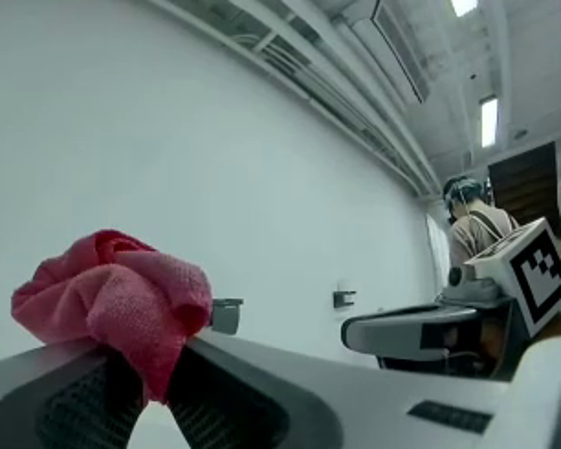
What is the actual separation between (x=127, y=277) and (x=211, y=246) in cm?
98.6

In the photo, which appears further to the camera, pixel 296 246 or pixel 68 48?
pixel 296 246

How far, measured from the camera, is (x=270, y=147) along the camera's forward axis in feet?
4.910

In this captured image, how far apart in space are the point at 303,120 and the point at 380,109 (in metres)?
0.860

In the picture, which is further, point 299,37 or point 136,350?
point 299,37

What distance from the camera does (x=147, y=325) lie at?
81 mm

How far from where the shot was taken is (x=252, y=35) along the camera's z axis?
4.835 ft

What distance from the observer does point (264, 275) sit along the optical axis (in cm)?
126.7

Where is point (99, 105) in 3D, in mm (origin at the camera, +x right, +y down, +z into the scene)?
(-588, -419, 749)

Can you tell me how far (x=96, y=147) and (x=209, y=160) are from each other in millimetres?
493

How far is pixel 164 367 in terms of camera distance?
8.3 centimetres

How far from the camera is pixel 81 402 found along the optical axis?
0.189 ft

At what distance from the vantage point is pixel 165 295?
0.298ft

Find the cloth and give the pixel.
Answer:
[116,301]

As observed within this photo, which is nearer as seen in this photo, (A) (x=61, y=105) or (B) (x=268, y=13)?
(A) (x=61, y=105)

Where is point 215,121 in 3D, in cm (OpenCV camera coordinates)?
(-27.1, -46.8, 119.3)

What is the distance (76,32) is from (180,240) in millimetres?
923

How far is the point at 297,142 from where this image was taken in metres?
1.743
